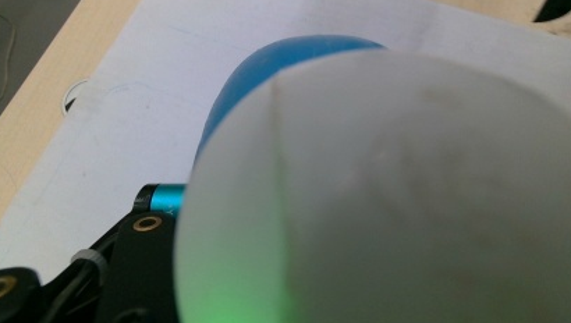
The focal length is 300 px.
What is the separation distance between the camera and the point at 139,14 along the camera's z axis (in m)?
0.329

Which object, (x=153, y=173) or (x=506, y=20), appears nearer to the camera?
(x=153, y=173)

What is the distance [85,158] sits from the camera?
0.954 feet

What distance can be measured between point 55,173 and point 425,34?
15.21 inches

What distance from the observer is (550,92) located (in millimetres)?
276

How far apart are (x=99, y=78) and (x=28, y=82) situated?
0.326 ft

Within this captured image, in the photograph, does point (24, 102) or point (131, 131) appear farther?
point (24, 102)

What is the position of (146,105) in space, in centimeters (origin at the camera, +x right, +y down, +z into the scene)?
(-13.8, -5.6, 30.1)

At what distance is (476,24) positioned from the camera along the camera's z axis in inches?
11.72

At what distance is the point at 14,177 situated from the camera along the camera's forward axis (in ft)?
1.001

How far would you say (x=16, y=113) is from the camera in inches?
12.87

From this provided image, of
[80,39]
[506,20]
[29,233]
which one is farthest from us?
[80,39]

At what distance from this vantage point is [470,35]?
29.5cm

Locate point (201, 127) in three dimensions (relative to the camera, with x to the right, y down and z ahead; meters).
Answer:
(-0.081, -0.033, 0.290)

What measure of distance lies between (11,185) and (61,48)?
164mm

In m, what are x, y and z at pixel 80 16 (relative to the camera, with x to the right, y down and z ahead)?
(-0.244, -0.173, 0.357)

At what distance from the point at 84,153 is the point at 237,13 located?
21.0 cm

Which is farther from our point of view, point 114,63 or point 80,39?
point 80,39

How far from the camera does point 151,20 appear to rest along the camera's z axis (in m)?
0.325

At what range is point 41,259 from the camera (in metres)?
0.268

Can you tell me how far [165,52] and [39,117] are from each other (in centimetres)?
15.6

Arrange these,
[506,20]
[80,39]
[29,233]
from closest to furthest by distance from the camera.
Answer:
1. [29,233]
2. [506,20]
3. [80,39]

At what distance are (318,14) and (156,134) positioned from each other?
0.203 m
